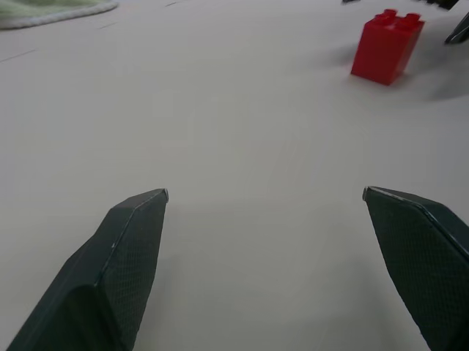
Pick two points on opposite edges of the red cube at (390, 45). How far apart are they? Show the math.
Real size ≈ 3.8 cm
Opposite edges: (361, 36), (411, 52)
Apparent size = √((411 − 361)² + (52 − 36)²) = 52 px
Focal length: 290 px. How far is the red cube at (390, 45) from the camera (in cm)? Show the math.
Depth = focal length × real size / apparent size = 290 × 3.8 / 52 = 21.2 cm
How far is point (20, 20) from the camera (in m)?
0.297
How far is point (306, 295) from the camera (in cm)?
9.6
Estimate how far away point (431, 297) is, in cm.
6.8
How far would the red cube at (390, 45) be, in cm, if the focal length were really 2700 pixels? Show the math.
Depth = focal length × real size / apparent size = 2700 × 3.8 / 52 = 197.3 cm
